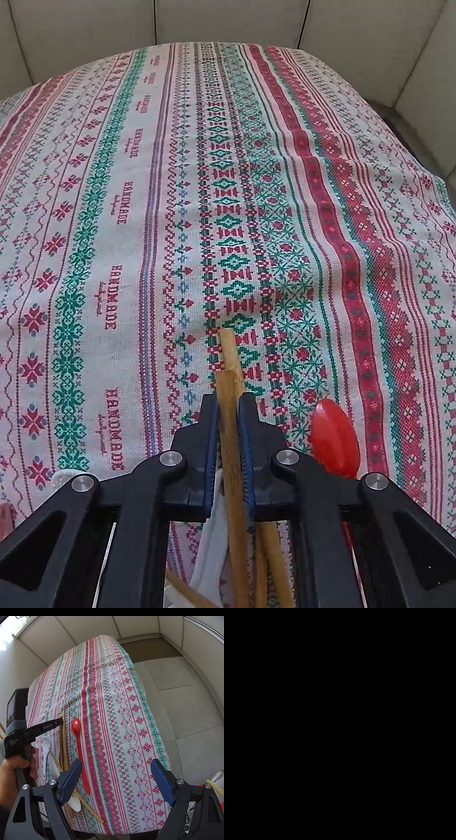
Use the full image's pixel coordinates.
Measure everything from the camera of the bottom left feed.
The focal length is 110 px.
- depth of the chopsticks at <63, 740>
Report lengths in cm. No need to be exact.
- 26cm.
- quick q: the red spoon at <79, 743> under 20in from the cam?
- Yes.
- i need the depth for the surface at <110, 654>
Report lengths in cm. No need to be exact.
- 31cm.
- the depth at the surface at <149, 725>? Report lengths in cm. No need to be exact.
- 20cm.
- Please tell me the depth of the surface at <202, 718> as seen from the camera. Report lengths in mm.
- 419mm.
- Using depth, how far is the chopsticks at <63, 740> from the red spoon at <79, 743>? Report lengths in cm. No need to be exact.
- 5cm.
